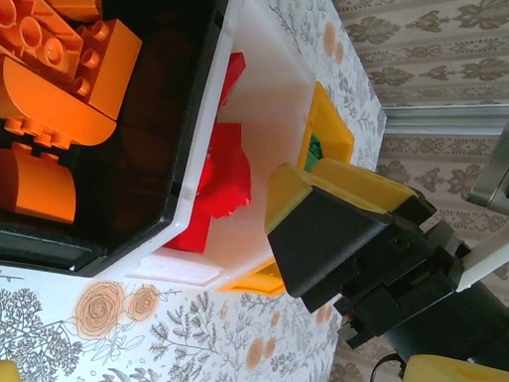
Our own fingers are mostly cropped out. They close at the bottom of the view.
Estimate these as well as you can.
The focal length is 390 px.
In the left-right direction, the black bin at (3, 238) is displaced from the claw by 8.7 centimeters to the left.
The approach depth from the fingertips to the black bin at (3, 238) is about 7.6 centimeters.
